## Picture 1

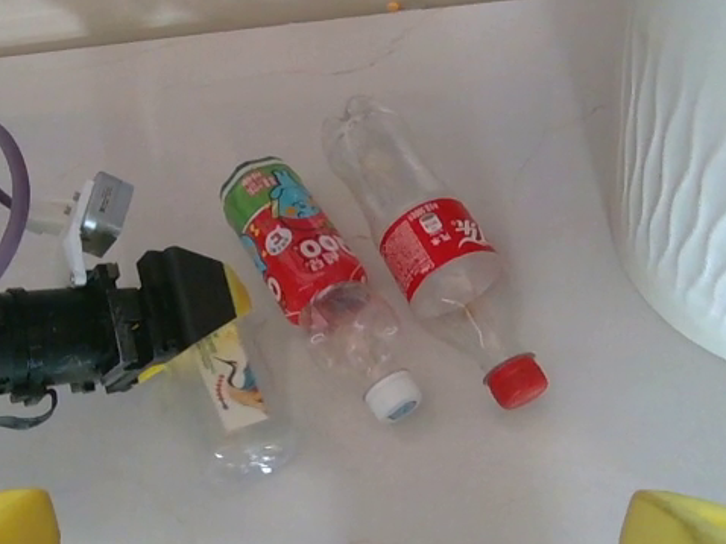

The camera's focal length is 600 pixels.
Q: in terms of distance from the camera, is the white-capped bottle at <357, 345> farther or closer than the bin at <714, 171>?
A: farther
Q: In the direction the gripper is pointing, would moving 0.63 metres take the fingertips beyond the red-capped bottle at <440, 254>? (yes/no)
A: Yes.
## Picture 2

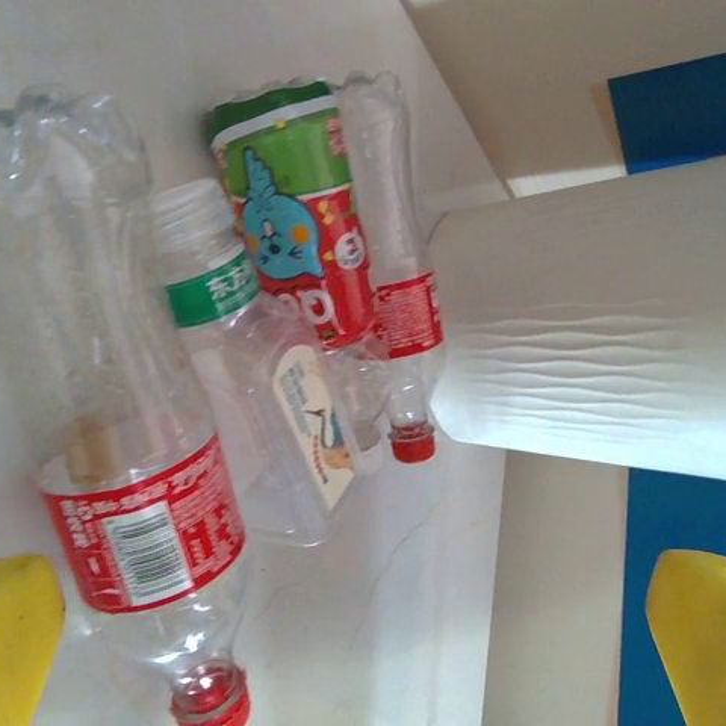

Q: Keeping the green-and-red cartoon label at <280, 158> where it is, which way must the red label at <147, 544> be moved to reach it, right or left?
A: right
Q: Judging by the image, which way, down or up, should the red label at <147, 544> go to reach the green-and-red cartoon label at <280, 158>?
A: up
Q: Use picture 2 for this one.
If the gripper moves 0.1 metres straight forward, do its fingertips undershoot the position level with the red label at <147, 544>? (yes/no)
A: No.
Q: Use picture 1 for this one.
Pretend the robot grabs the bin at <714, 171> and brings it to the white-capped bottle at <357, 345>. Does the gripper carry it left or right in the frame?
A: left
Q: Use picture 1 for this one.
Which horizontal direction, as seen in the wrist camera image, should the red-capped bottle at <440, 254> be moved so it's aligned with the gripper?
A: left
